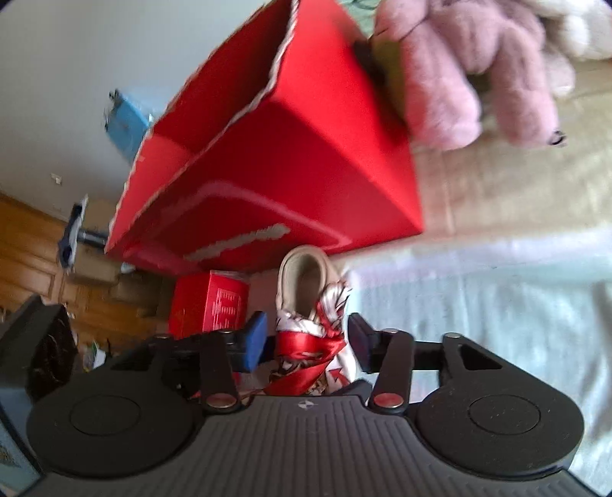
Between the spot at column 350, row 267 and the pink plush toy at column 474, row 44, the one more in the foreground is the pink plush toy at column 474, row 44.
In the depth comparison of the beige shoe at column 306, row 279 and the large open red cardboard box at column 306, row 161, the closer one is the large open red cardboard box.
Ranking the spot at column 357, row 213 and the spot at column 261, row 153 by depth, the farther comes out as the spot at column 357, row 213.
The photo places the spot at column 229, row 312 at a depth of 250 millimetres.
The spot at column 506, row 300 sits 123 millimetres from the camera.
